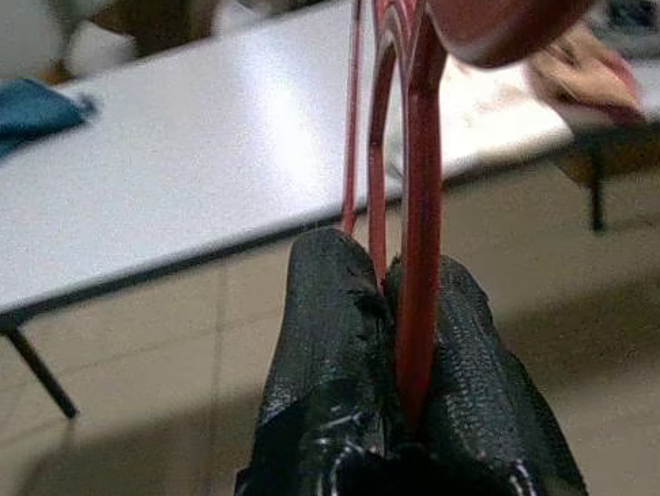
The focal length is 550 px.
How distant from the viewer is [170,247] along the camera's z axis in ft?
1.178

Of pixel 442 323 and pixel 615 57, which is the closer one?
pixel 442 323

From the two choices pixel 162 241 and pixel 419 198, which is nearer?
pixel 419 198

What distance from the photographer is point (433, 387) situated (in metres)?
0.061

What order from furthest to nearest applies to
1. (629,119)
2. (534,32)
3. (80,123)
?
1. (80,123)
2. (629,119)
3. (534,32)

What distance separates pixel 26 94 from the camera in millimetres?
681

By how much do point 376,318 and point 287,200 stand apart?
0.309 meters

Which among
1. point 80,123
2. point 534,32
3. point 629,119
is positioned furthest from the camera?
point 80,123

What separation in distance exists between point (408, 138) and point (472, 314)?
0.94 inches

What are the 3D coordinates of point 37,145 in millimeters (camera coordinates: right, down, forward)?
(-340, -119, 639)

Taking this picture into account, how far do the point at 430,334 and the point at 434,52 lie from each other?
0.032 m

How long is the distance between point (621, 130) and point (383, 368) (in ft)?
1.103

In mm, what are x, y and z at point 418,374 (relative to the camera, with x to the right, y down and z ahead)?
(10, 14, 61)

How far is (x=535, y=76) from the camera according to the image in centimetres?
38.3

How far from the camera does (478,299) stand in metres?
0.075

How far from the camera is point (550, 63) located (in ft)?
1.244

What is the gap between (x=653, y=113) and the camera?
345mm

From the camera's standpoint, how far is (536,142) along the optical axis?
0.338 metres

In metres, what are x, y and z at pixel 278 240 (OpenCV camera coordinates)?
(-0.032, -0.004, 0.343)

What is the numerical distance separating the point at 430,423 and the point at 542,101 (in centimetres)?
35.7

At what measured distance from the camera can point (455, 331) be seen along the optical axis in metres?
0.066
